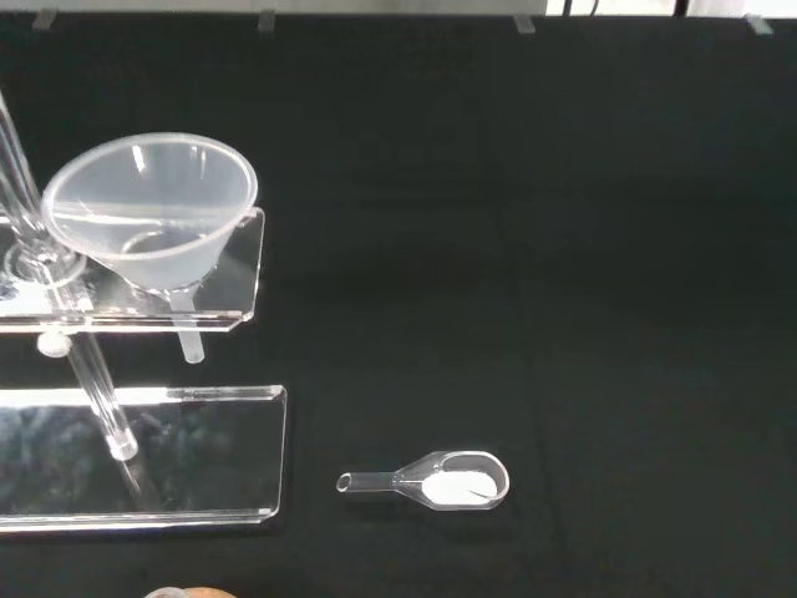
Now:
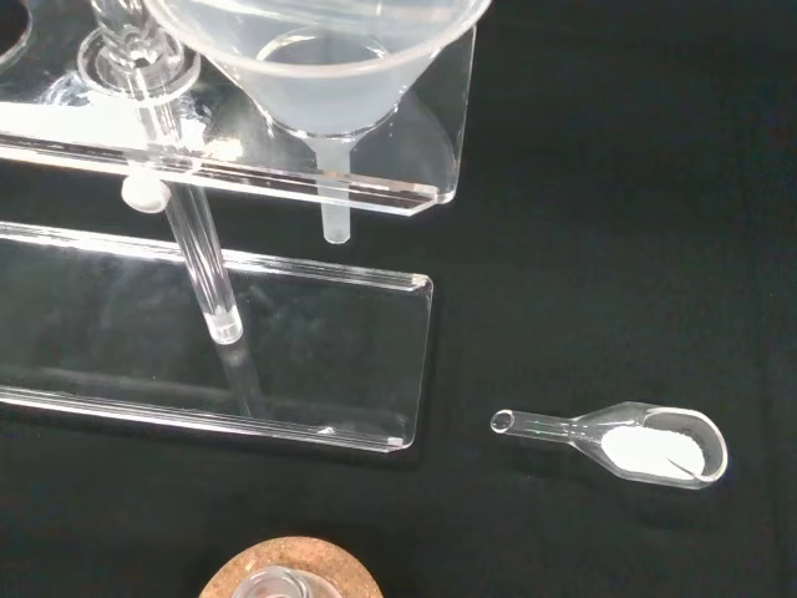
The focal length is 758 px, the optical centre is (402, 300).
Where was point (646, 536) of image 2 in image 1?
[459, 550]
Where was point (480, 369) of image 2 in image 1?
[327, 449]
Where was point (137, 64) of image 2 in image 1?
[44, 263]
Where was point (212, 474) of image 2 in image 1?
[122, 560]
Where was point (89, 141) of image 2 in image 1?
[15, 313]
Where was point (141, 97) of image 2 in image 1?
[47, 283]
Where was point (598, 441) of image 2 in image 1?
[418, 486]
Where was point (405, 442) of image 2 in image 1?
[272, 511]
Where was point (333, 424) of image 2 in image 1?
[214, 507]
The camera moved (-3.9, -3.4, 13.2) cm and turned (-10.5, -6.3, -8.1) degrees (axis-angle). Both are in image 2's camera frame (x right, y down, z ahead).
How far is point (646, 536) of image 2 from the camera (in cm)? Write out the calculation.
Same point in image 1: (459, 550)
Lens distortion: small
With the camera's turn undone = (459, 550) rotated by (10.5, 6.3, 8.1) degrees = (514, 417)
Shift in x = 514 − 646 = -132 px
Pixels from centre = 514 − 402 = 112 px
Depth = (focal length × move right − pixels from centre × move ahead) / shift = (758 × (-3.9) − 112 × 13.2) / (-132) = (-2956.2 − 1478.4) / (-132) = -4434.6 / (-132) = 33.6 cm
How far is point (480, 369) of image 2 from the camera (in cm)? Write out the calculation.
Same point in image 1: (327, 449)
Lens distortion: small
With the camera's turn undone = (327, 449) rotated by (10.5, 6.3, 8.1) degrees = (401, 302)
Shift in x = 401 − 480 = -79 px
Pixels from centre = 401 − 402 = -1 px
Depth = (focal length × move right − pixels from centre × move ahead) / shift = (758 × (-3.9) − (-1) × 13.2) / (-79) = (-2956.2 − (-13.2)) / (-79) = -2943 / (-79) = 37.3 cm
